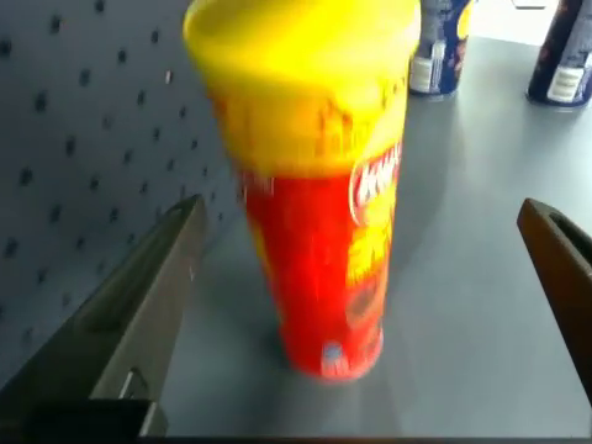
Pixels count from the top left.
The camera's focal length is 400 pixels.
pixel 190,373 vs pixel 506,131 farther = pixel 506,131
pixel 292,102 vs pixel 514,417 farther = pixel 514,417
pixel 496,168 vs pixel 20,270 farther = pixel 496,168
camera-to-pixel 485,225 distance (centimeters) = 31.1
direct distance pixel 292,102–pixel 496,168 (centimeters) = 30.8
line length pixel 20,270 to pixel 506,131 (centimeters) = 41.5
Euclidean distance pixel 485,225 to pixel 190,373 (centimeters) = 24.4
